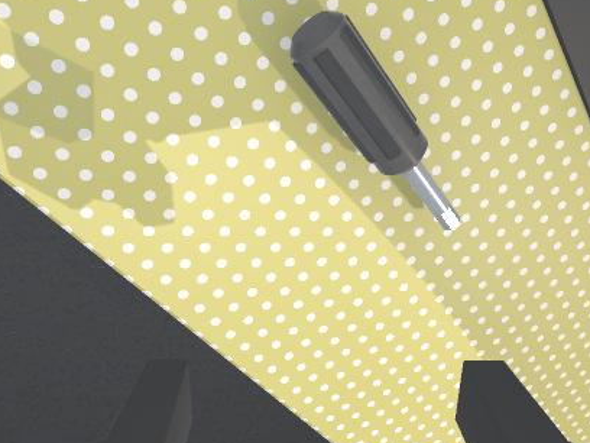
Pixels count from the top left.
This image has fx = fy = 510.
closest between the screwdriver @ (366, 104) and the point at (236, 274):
the screwdriver @ (366, 104)
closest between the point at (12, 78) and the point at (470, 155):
the point at (12, 78)
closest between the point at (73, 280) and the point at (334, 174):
the point at (334, 174)
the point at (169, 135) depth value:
163 mm
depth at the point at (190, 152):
167 mm
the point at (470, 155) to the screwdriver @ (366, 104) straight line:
64 mm
